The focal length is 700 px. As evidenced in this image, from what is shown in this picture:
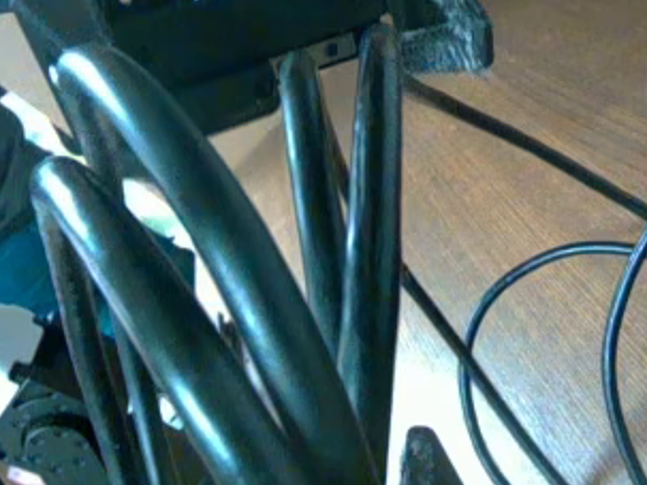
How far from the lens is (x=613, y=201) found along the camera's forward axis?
37.5cm

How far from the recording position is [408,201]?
55.3cm

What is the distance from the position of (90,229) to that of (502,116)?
0.476 meters

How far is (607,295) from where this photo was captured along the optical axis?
342 millimetres

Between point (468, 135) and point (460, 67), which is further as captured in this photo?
point (468, 135)

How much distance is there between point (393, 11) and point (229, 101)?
6.7 centimetres

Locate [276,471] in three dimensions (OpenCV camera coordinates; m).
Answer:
(-0.004, 0.022, 0.069)

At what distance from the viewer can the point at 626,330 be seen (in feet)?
1.051

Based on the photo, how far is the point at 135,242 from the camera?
0.082m

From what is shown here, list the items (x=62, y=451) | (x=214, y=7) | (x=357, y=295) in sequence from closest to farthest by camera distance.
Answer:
(x=357, y=295) < (x=214, y=7) < (x=62, y=451)

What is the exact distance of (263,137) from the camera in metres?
0.957

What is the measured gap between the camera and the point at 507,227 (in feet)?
1.426

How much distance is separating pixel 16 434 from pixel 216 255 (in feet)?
1.221

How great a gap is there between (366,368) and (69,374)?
14.12 inches

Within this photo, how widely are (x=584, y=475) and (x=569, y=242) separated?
5.19 inches

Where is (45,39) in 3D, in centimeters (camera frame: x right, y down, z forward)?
(-7.9, -5.8, 20.2)

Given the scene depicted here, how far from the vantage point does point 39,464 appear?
401 millimetres

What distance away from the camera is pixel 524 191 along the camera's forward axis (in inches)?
17.46

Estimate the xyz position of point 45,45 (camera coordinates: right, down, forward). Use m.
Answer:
(-0.079, -0.057, 0.202)

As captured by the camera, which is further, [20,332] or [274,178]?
[274,178]

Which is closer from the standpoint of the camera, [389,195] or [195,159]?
[195,159]

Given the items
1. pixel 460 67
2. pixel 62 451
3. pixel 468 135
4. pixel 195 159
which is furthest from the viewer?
pixel 468 135
